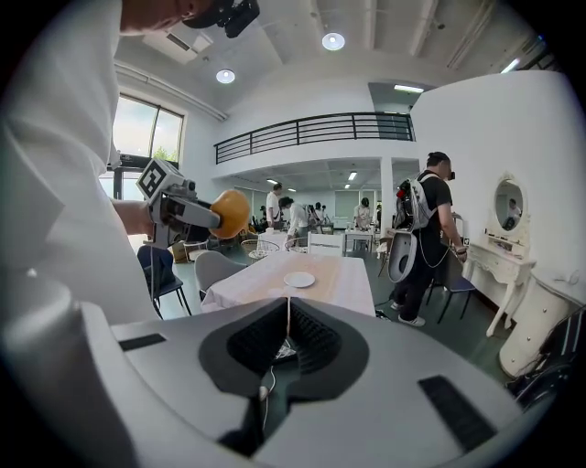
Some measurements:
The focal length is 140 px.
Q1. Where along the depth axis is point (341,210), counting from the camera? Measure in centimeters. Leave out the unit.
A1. 636

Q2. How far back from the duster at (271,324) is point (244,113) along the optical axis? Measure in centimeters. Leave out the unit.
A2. Can't see any duster.

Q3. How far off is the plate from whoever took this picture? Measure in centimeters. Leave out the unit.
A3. 68

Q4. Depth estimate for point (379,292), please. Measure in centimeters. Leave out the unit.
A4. 178

